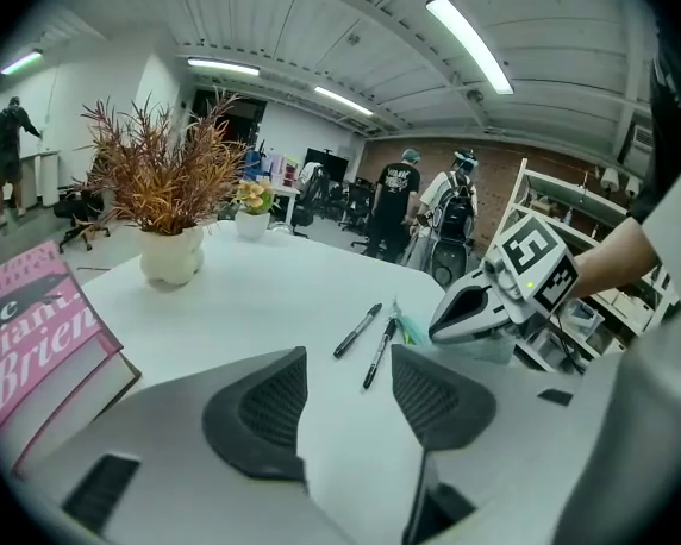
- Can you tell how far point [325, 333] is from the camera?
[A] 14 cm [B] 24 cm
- [B]
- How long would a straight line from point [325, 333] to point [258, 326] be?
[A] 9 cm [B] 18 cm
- [A]
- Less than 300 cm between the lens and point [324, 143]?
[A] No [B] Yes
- [A]
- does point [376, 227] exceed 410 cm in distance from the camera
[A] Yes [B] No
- [B]
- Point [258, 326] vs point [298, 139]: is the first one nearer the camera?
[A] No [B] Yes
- [B]
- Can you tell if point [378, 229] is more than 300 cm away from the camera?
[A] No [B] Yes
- [A]
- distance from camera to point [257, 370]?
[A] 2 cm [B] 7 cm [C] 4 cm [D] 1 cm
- [B]
